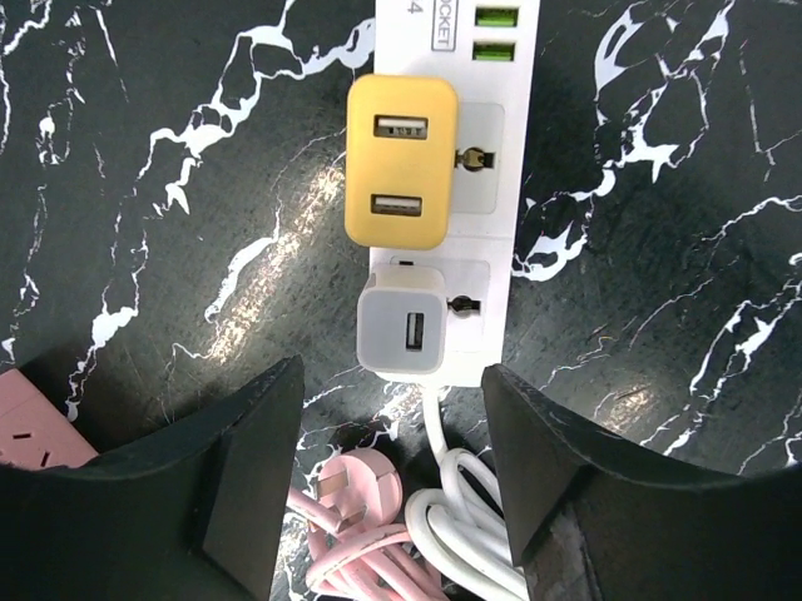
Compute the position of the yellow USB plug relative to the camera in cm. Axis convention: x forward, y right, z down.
(11.3, 0.0, -4.3)
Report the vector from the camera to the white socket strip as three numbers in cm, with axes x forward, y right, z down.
(14.5, 0.6, -8.0)
